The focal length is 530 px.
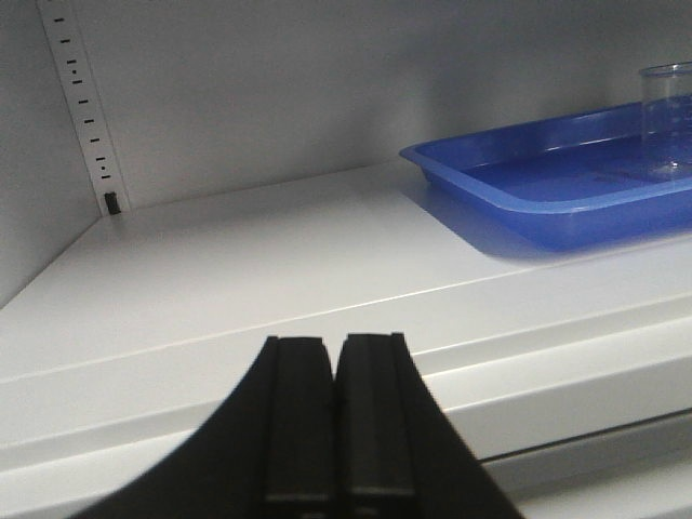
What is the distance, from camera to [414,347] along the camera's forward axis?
0.745 feet

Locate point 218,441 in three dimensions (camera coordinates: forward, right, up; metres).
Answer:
(0.077, -0.016, -0.029)

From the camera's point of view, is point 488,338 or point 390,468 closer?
point 390,468

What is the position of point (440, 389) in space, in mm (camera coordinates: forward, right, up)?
(204, 41, -59)

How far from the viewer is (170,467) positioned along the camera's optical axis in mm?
71

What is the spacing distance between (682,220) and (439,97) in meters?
0.36

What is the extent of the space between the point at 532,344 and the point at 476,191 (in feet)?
0.38

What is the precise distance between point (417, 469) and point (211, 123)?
54.0 cm

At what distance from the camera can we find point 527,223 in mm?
276

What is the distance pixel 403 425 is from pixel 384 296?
19.6cm

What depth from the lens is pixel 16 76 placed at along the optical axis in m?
0.45

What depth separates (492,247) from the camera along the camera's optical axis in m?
0.31

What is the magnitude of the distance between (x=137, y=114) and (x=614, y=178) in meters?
0.45

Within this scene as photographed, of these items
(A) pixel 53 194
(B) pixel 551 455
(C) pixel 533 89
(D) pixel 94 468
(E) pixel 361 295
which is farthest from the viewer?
(C) pixel 533 89

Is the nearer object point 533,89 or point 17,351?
point 17,351

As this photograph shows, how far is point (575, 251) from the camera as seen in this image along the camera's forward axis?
0.926 ft

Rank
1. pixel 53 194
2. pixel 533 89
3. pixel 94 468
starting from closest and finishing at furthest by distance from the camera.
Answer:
pixel 94 468, pixel 53 194, pixel 533 89

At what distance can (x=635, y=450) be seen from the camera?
0.712 feet

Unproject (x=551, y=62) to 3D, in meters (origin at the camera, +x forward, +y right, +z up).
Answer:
(0.611, 0.248, 0.198)

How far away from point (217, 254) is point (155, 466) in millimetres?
327

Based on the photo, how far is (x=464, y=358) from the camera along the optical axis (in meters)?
0.22

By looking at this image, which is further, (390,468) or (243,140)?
(243,140)

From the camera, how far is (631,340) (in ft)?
0.70
